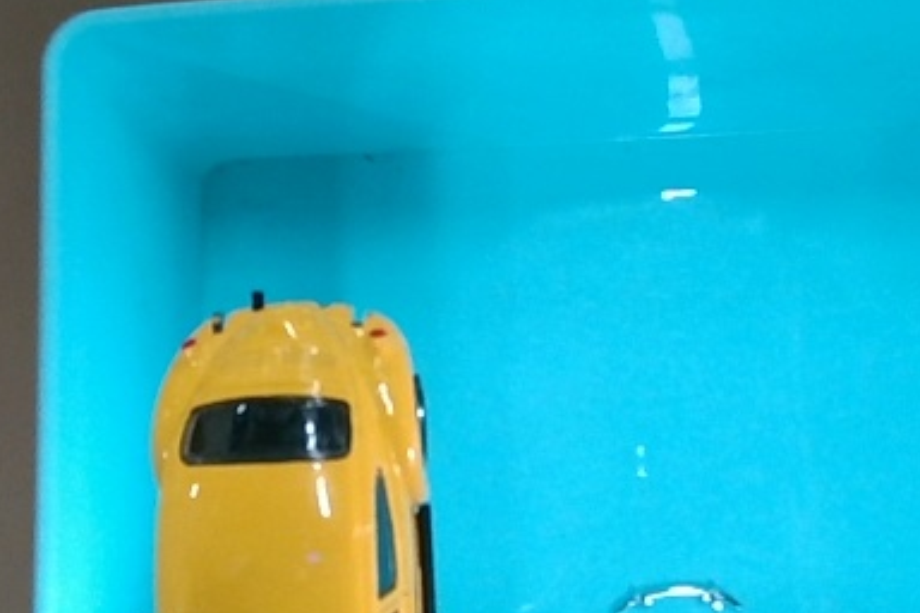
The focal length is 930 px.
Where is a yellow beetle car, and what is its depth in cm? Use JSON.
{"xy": [288, 427], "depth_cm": 13.8}
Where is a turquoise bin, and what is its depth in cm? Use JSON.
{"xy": [741, 247], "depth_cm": 30.7}
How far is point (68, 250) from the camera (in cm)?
23.5
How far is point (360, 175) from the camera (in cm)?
32.8
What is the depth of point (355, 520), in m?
0.136
